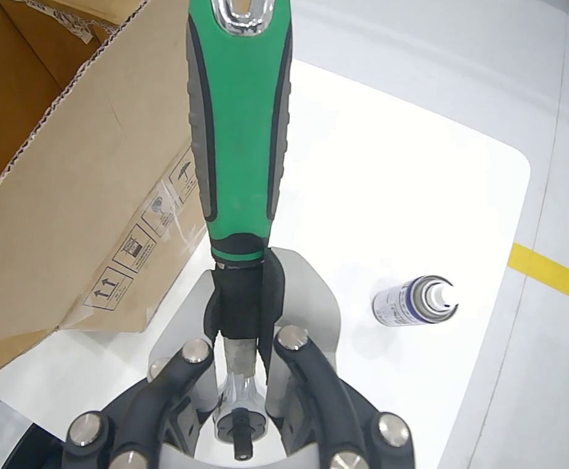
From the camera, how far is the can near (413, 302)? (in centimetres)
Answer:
About 27.5 cm.
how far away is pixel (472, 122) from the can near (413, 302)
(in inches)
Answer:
About 49.1 in.
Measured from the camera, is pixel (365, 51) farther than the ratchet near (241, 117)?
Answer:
Yes.
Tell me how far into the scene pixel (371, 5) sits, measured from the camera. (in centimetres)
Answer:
About 141.7 cm.
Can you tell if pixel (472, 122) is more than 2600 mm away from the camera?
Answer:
No.
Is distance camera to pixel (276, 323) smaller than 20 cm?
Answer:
Yes.
